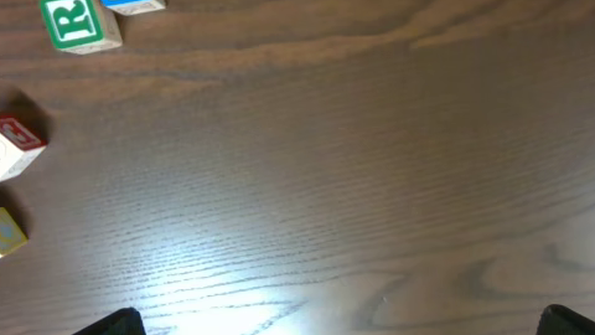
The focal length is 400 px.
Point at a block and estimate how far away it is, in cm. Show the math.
Location: (81, 22)
Endpoints: (49, 31), (112, 13)
Apparent size = √((112 − 49)² + (31 − 13)²) = 66 px
Physical size ≈ 3.7 cm
Distance = focal length × physical size / apparent size = 400 × 3.7 / 66 = 22.4 cm
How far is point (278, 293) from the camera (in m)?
0.328
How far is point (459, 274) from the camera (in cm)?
34.3
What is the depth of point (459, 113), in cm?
30.9
